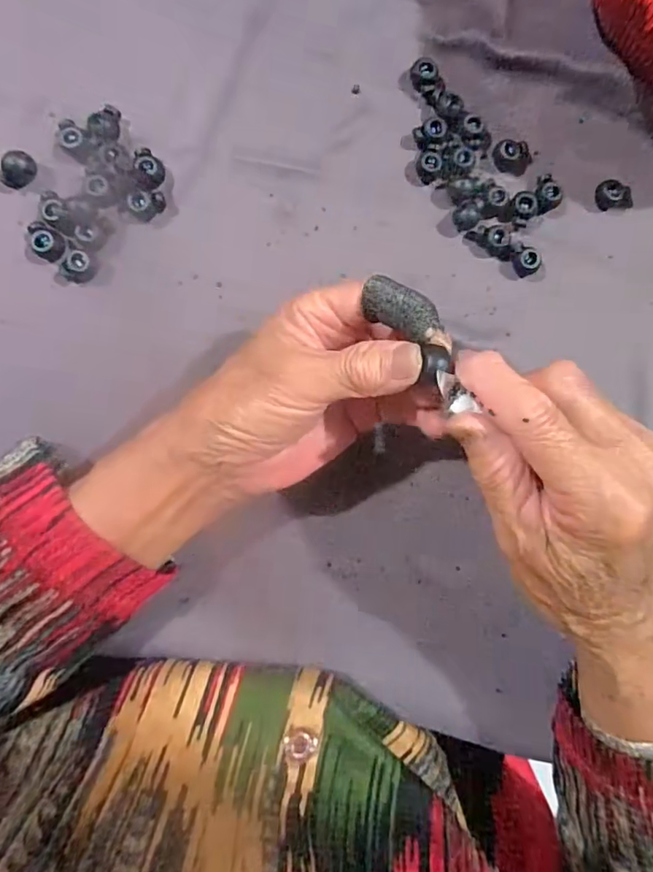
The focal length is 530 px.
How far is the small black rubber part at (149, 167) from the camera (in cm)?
28.5
